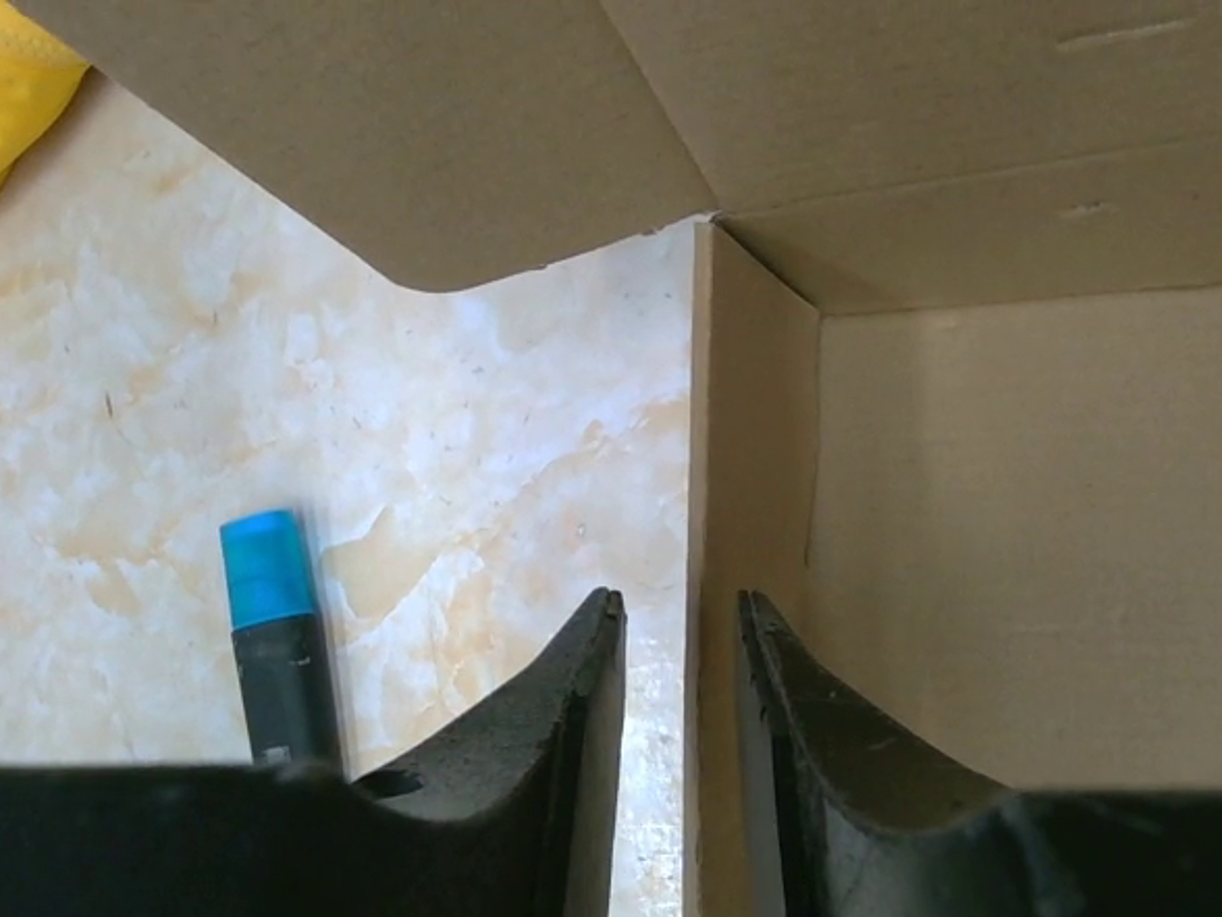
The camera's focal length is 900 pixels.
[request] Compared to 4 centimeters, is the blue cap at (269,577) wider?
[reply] no
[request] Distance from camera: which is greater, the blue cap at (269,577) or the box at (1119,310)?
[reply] the blue cap
